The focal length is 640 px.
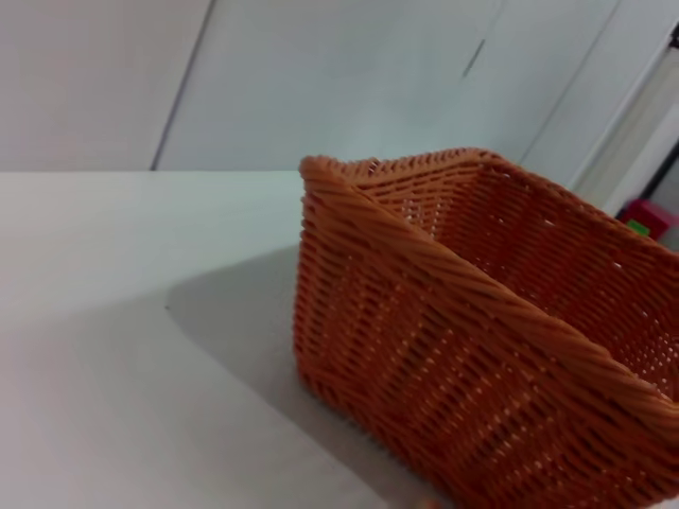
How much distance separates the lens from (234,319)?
317 mm

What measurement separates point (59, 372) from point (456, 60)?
53.8 cm

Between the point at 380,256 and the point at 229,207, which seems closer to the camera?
the point at 380,256

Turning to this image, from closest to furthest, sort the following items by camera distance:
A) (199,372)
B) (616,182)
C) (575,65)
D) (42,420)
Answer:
(42,420), (199,372), (575,65), (616,182)

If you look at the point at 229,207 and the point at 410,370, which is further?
the point at 229,207

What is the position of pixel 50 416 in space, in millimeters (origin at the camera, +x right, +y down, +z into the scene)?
(-94, 53, 218)

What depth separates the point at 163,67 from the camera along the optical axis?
0.38m

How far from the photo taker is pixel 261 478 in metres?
0.23

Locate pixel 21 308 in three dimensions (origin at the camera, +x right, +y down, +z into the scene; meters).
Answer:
(-0.123, 0.020, 0.258)

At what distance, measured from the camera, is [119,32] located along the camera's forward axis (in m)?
0.34

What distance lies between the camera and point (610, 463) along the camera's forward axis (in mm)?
212

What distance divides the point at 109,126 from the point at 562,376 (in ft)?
0.94

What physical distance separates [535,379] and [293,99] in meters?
0.33

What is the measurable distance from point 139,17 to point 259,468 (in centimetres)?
24.5

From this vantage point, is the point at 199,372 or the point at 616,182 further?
the point at 616,182

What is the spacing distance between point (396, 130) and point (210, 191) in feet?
0.88

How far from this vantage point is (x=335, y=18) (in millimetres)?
472

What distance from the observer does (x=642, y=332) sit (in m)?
0.42

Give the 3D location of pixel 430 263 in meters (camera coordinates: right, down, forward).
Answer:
(0.034, 0.002, 0.223)

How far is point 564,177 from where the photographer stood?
133.3 cm

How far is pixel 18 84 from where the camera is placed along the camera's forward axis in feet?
1.05

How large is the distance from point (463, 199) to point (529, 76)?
46.1 centimetres

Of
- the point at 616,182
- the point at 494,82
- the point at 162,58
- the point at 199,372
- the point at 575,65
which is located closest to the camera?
the point at 199,372
